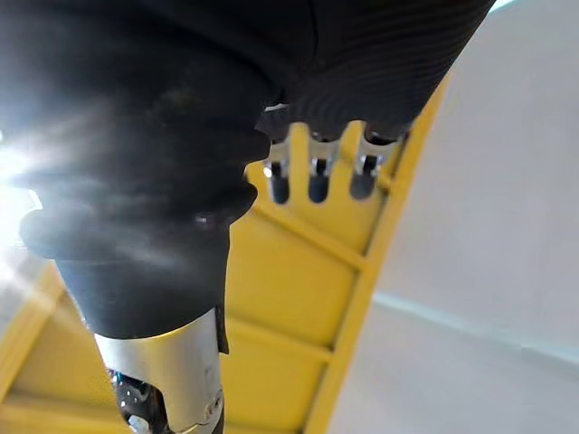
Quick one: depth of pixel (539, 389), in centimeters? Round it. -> Approx. 53 centimeters
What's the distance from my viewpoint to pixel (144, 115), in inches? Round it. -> Approx. 2 inches
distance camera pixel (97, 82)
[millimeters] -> Approx. 44 millimeters
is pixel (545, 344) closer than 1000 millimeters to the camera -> Yes
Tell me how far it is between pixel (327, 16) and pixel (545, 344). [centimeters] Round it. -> Approx. 77 centimeters
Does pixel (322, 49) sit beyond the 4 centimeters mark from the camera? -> Yes
